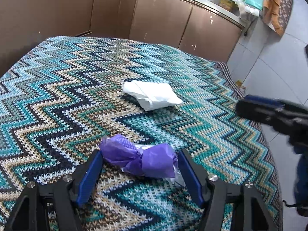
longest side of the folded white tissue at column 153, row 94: 2.9 inches
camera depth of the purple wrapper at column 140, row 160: 4.2 inches
